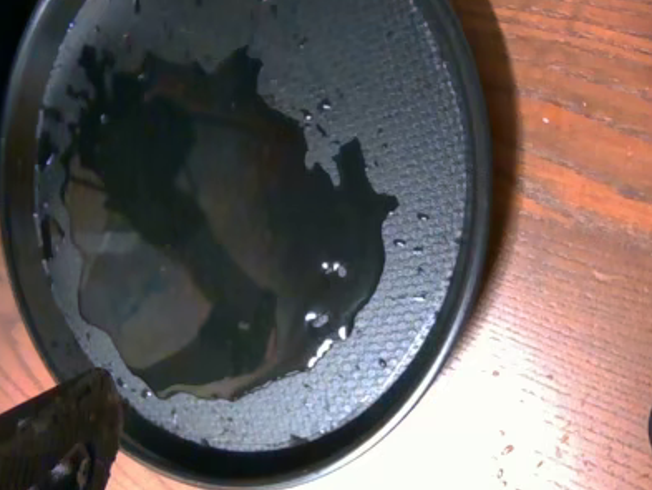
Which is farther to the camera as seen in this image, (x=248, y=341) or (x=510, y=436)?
(x=248, y=341)

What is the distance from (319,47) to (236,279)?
0.145m

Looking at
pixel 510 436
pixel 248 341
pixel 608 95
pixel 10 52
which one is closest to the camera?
pixel 608 95

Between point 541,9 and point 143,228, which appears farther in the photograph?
point 143,228

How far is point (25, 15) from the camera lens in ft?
1.309

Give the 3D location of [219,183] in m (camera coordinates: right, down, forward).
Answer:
(-0.064, -0.038, 0.334)

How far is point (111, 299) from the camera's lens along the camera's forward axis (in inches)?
15.50

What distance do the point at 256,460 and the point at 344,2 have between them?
0.873ft

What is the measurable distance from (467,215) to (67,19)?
0.312m

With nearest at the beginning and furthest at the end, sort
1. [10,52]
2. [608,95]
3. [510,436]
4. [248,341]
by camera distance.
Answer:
1. [608,95]
2. [510,436]
3. [248,341]
4. [10,52]

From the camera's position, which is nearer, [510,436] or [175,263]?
[510,436]

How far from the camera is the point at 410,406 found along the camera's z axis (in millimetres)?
271

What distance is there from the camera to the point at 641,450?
23.5 centimetres

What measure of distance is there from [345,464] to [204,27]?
0.864 feet

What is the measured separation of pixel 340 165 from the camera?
0.290 m

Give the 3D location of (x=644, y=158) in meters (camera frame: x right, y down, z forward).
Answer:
(0.138, -0.037, 0.219)

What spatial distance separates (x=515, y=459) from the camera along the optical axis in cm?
26.7

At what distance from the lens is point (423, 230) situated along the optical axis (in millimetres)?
269

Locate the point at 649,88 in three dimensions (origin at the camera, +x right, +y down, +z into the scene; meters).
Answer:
(0.138, -0.066, 0.214)

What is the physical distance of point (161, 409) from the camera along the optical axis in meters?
0.377

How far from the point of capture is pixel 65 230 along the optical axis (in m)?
0.411

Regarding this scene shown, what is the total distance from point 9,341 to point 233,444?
0.809 ft

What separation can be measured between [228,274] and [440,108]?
165mm
